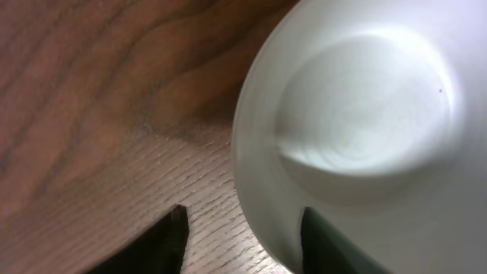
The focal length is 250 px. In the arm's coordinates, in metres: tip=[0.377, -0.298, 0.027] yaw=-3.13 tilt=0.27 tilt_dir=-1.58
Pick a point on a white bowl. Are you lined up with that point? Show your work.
White bowl: at (358, 114)
Spot straight below the gripper: (241, 191)
Offset right in the image ≈ 0.054 m
Offset up in the image ≈ 0.041 m
Image right, in the arm's axes = (cos(yaw), sin(yaw)) = (cos(-3.13), sin(-3.13)) = (-1.000, -0.012)
Image up, in the arm's axes = (-sin(yaw), cos(yaw)) = (0.012, -1.000)
Move = offset right × image right + offset up × image up = 0.054 × (-1.000, -0.012) + 0.041 × (0.012, -1.000) = (-0.054, -0.042) m
Goal = tip + move = (0.377, -0.298) + (-0.054, -0.042) = (0.323, -0.340) m
Distance to move = √((-0.054)² + (-0.042)²) = 0.068 m
Lined up (within 0.02 m)? 0.068 ≥ 0.02, so no
